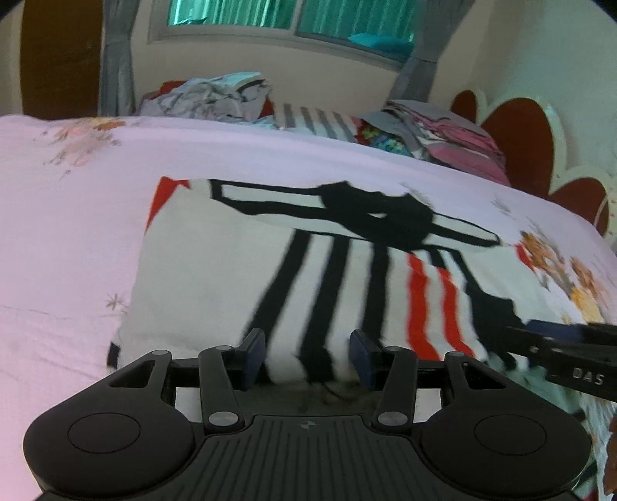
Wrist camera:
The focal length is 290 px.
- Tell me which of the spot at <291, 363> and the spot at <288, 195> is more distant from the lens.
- The spot at <288, 195>.
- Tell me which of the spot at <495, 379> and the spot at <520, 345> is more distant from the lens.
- The spot at <520, 345>.
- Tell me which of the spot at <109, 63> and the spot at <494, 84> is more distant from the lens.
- The spot at <494, 84>.
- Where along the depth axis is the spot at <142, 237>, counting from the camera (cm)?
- 23.1 centimeters.
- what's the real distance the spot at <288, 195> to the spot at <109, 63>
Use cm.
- 170.1 centimeters.
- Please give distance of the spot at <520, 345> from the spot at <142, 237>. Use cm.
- 32.1 centimeters.
